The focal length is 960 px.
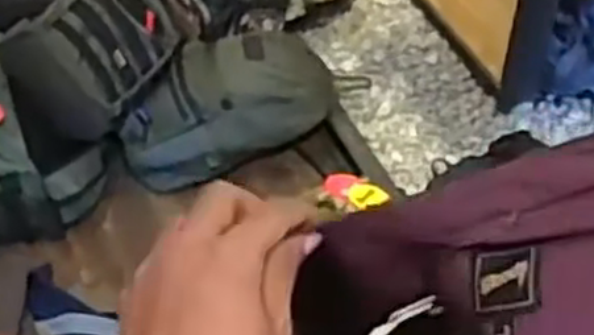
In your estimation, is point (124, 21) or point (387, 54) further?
point (387, 54)

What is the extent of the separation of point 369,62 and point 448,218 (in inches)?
68.78

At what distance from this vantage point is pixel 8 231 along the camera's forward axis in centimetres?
185.7

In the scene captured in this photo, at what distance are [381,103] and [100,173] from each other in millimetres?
641

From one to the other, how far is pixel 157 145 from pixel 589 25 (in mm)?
916

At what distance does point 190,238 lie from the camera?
0.461 meters

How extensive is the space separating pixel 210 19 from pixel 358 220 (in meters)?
1.676

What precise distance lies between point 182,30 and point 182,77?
0.525 ft

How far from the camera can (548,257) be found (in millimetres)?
433

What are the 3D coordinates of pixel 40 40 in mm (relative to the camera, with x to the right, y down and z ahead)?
(-486, -241, 1818)

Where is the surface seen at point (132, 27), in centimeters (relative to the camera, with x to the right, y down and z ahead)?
(-32.5, -27.7, 189.1)

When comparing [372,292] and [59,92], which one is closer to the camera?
[372,292]

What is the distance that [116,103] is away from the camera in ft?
5.870

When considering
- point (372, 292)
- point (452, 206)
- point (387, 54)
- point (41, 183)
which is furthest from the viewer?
point (387, 54)

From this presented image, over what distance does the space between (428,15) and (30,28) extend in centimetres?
91.8

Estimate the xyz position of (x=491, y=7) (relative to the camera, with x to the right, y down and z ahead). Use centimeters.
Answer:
(41.3, -33.9, 202.7)

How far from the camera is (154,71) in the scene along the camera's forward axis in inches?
75.46

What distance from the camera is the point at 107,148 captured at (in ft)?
6.239

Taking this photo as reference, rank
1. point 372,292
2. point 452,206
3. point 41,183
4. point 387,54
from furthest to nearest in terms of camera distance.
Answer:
point 387,54
point 41,183
point 372,292
point 452,206

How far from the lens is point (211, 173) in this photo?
75.15 inches

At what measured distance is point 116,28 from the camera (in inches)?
73.36

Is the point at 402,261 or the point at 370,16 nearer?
the point at 402,261

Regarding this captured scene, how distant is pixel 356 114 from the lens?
2.122m
